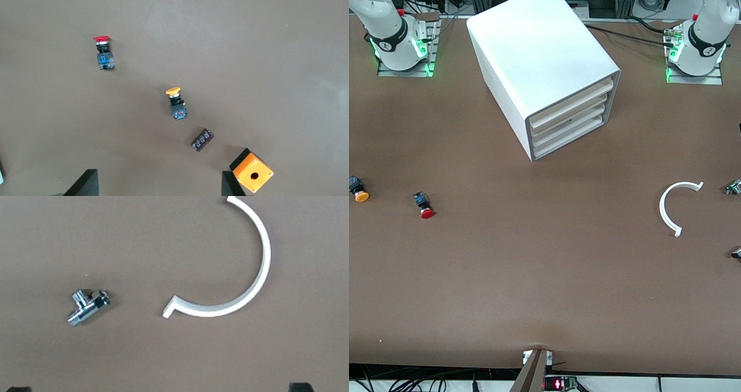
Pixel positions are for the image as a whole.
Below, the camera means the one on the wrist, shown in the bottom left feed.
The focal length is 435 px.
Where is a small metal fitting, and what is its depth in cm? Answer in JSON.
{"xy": [88, 306], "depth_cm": 55.7}
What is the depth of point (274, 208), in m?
0.56
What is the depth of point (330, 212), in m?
0.55
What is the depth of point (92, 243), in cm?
56.9
